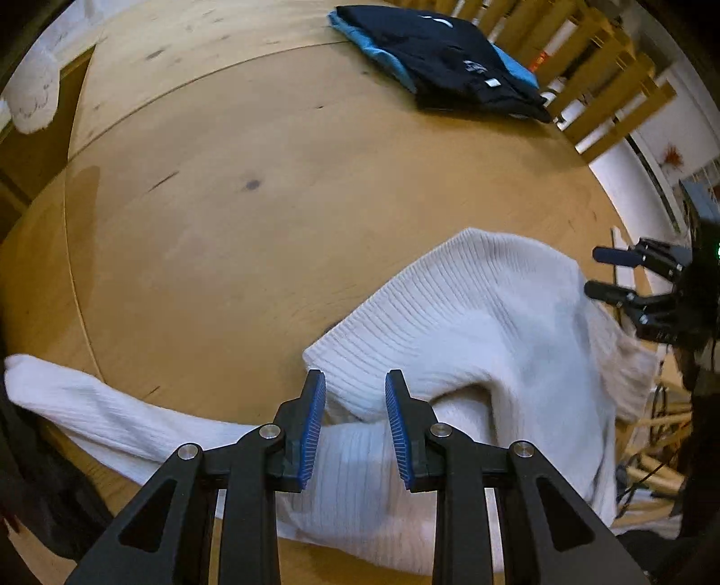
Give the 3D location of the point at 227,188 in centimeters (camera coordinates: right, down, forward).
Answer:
(-9.4, -8.4, 17.0)

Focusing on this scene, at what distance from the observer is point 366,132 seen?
0.690 feet

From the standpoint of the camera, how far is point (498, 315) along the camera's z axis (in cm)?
16.3

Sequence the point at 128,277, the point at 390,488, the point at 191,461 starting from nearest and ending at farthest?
the point at 191,461
the point at 390,488
the point at 128,277

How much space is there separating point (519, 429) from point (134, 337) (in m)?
0.242

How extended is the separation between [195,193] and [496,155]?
0.299 meters

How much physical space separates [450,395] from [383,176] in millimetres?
167

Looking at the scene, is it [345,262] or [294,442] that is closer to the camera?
[294,442]

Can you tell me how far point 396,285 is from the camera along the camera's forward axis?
15.0 cm

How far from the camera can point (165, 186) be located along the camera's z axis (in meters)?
0.159

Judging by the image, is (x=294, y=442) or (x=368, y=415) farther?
(x=368, y=415)

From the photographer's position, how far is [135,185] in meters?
0.153

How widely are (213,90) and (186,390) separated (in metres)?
0.277

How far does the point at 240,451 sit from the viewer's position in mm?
67

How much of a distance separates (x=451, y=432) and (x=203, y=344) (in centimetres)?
14.2

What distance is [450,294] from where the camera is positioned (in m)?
0.156

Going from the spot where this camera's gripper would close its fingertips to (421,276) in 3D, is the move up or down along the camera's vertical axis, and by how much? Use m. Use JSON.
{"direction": "up", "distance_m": 0.051}

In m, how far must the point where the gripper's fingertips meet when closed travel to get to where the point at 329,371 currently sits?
0.014

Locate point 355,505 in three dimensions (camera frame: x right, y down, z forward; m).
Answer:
(-0.001, 0.086, 0.097)

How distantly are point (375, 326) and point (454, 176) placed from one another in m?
0.170

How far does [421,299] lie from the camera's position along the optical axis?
0.495 ft

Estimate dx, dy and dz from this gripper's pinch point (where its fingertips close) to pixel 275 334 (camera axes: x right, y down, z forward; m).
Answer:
(-0.049, -0.018, 0.028)

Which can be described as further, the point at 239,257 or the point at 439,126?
the point at 439,126

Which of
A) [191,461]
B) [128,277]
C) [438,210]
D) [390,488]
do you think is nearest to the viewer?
[191,461]

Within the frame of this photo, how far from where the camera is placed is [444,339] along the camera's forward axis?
0.141m

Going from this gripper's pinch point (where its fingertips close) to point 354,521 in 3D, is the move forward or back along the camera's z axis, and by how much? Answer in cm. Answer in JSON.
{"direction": "back", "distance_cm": 3.6}

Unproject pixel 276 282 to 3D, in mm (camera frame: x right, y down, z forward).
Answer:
(-50, -14, 165)
